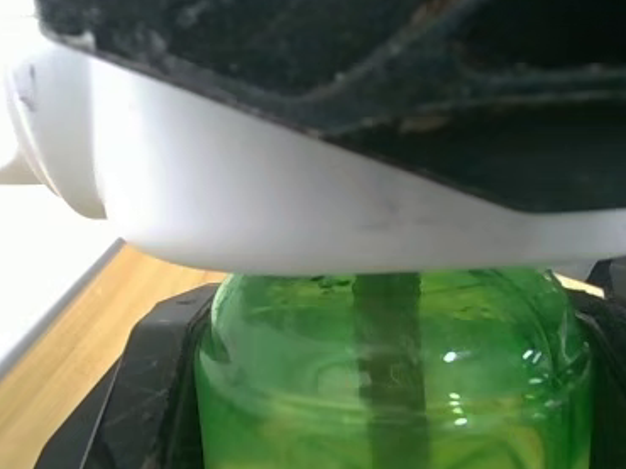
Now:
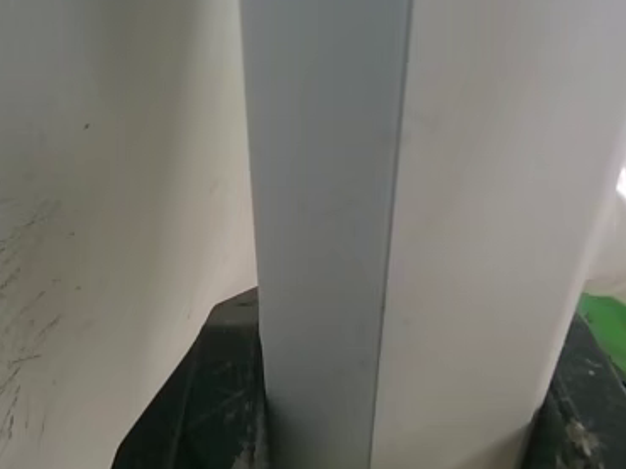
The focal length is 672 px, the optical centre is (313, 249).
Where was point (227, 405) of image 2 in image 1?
on the gripper
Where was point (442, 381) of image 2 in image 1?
out of view
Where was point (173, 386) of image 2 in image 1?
on the gripper
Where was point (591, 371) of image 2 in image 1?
on the gripper
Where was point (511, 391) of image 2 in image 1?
out of view
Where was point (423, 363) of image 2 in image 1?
out of view
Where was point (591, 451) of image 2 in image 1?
on the gripper
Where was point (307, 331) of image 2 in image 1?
out of view
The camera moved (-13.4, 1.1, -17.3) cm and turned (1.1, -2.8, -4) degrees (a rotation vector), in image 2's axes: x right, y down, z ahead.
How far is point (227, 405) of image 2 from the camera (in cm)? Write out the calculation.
Match in image 1: it moves with the camera, so can't triangulate
Depth ~ 6.5 cm
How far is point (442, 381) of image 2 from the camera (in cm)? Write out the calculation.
Match in image 1: out of view, so can't triangulate
Depth ~ 6.1 cm
